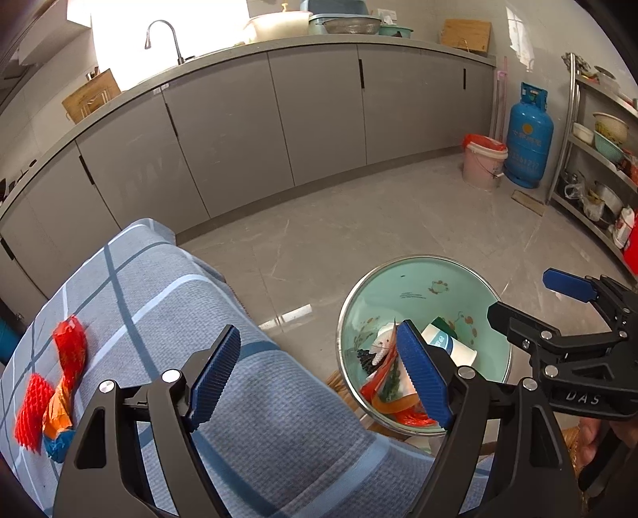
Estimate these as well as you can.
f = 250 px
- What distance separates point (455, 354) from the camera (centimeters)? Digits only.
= 27.2
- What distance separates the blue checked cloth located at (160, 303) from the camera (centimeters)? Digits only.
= 19.1
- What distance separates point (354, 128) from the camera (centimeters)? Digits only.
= 104.9
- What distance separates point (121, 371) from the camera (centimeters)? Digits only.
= 14.4
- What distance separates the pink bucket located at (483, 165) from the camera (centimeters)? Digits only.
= 100.2
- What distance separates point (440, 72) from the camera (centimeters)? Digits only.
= 95.3
